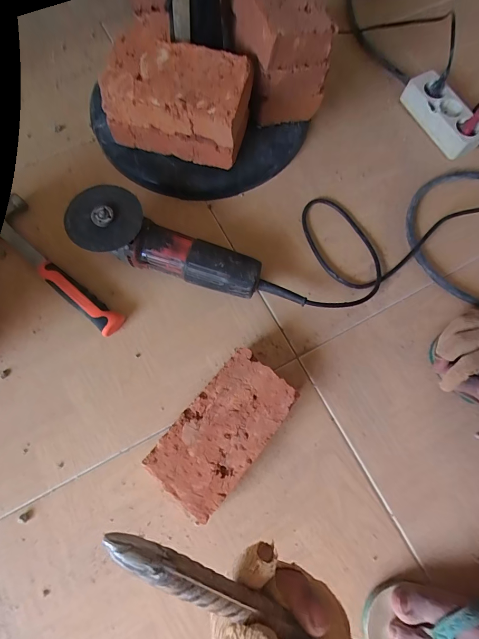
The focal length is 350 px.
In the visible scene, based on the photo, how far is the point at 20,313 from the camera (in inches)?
20.12

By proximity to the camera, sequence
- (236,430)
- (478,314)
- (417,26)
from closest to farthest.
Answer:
(236,430) → (478,314) → (417,26)

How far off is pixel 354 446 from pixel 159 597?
298mm

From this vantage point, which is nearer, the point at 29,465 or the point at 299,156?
the point at 29,465

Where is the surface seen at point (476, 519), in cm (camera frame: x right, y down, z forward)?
(30.1, 25.4, 45.3)

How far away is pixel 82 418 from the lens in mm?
472

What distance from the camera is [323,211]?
56.7 cm

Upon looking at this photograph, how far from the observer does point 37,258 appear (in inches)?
20.42

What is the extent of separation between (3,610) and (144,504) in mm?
189

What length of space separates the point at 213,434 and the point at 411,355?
0.31 meters

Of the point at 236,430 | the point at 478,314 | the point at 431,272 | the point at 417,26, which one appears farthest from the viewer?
the point at 417,26

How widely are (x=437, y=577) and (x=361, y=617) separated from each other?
0.341 ft

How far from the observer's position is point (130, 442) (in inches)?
18.23

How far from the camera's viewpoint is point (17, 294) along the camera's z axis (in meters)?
0.52

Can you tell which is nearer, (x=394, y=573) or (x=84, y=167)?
(x=394, y=573)

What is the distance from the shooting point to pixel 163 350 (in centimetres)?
50.0

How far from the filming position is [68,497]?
1.463 ft

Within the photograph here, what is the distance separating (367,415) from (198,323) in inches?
10.64

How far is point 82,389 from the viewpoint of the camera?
0.48 metres

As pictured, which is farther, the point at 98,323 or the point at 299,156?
the point at 299,156

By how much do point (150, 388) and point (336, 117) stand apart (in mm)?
563

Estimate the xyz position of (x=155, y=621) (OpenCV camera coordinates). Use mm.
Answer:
(-97, 348, 410)

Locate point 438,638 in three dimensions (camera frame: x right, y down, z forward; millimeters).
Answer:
(211, 339, 381)
